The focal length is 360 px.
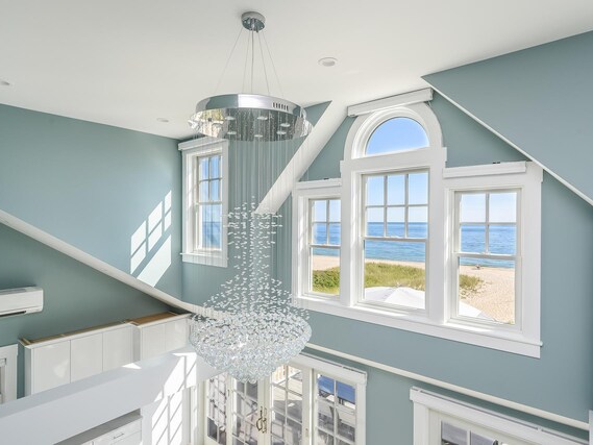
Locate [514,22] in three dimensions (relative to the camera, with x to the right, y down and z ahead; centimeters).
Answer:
(127, -117, 207)

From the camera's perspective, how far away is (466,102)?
2.64 metres

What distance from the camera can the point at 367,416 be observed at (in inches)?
144

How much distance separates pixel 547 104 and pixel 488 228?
1.00 metres

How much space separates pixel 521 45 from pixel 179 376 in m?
4.33

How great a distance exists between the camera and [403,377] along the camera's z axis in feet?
11.1

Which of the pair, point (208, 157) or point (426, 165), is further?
point (208, 157)

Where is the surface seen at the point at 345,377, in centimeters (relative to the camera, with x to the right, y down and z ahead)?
(52, 163, 377)

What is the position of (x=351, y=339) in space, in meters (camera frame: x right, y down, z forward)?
(0.55, 1.15, 3.54)

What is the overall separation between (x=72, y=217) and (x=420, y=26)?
4068mm

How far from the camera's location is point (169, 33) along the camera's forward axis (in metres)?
2.27

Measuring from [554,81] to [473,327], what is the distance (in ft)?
6.14

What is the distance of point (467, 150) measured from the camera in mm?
2880

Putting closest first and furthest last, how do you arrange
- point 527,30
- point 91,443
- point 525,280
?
point 527,30 → point 525,280 → point 91,443

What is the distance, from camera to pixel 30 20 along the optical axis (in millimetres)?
2167

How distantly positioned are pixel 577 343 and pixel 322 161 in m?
2.65

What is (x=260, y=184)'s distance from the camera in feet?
13.3

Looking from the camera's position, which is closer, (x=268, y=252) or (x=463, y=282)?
(x=463, y=282)

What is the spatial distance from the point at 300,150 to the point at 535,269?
7.57 ft

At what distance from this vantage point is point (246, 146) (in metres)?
4.19

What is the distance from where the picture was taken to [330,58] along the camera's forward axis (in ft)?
8.49

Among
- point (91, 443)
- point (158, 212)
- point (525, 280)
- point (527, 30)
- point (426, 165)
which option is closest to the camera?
point (527, 30)

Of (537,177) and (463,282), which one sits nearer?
(537,177)
